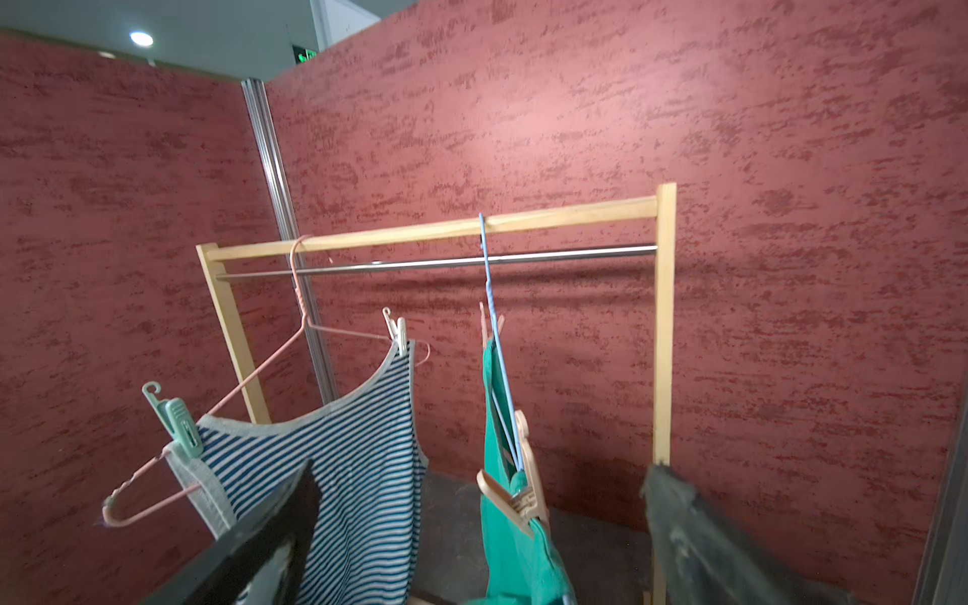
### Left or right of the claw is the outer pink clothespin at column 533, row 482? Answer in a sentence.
It's right for the outer pink clothespin at column 533, row 482.

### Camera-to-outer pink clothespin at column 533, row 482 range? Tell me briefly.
Maybe 7.4 inches.

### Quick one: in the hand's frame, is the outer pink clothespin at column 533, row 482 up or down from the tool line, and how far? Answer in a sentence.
Move 3.3 inches down.

